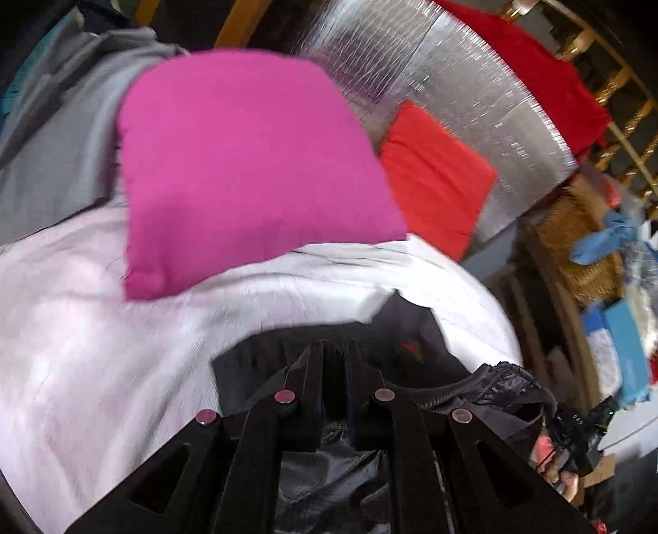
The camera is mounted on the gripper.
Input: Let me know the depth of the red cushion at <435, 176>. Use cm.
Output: 62.9 cm.
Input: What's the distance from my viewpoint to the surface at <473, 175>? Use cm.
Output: 65.3 cm.
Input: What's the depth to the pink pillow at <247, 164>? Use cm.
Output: 23.2 cm.
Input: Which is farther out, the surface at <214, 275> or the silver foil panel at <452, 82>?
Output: The silver foil panel at <452, 82>.
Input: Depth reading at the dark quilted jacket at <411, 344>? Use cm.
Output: 34.7 cm.
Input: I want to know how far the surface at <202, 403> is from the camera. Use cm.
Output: 20.3 cm.
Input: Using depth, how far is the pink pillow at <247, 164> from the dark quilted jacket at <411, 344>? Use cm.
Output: 31.8 cm.
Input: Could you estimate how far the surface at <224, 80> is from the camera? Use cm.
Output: 21.5 cm.
